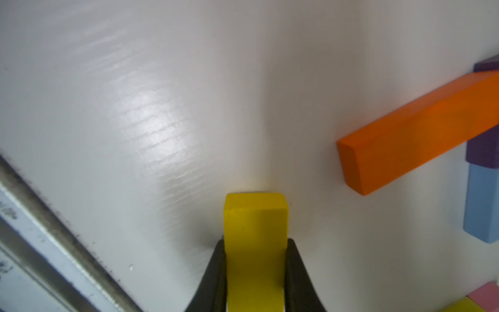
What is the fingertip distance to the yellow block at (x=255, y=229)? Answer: Distance is 2.5 centimeters.
